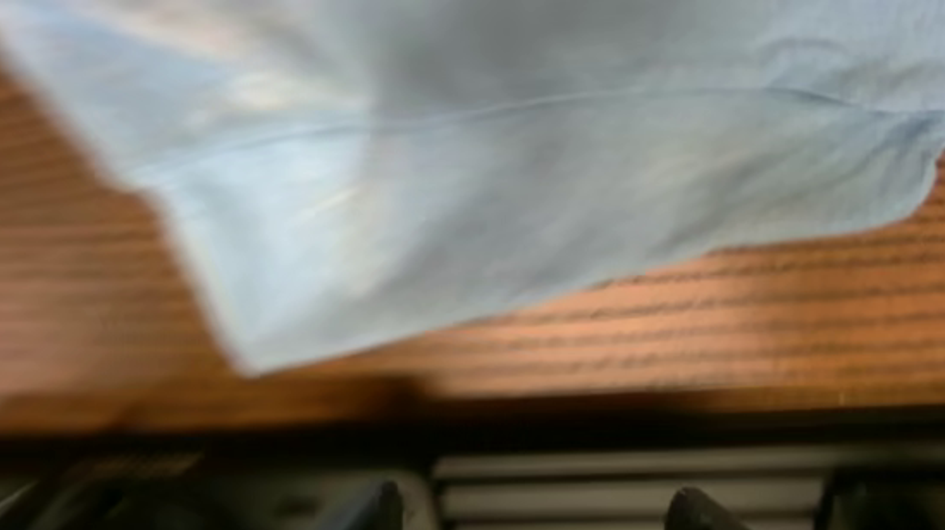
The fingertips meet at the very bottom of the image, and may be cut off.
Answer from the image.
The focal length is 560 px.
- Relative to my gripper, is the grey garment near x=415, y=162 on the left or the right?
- left
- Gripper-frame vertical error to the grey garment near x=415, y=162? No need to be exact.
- up 4cm
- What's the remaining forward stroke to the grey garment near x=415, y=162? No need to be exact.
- 8cm
